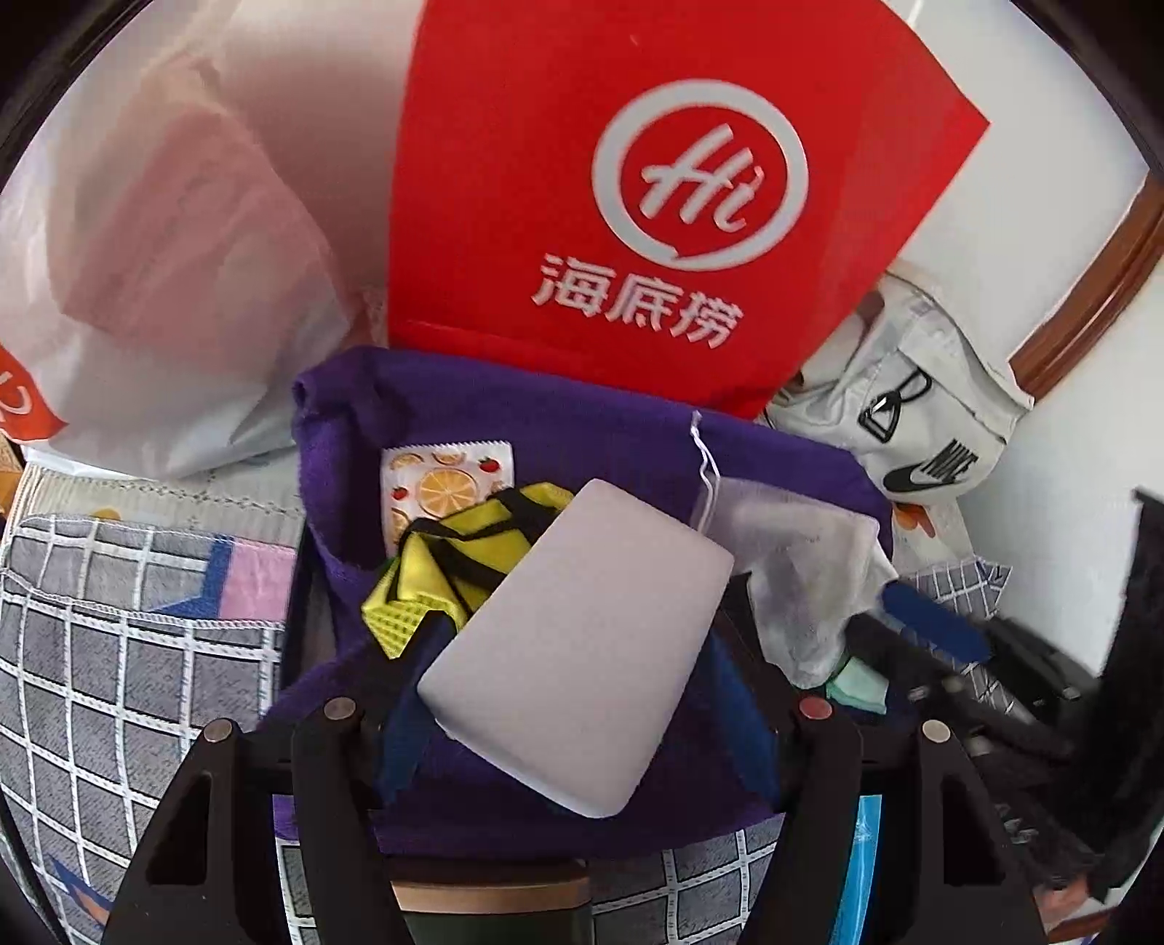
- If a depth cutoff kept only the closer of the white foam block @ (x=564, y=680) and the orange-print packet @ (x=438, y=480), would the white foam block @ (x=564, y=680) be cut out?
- No
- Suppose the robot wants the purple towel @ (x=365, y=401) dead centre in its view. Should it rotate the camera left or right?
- Left
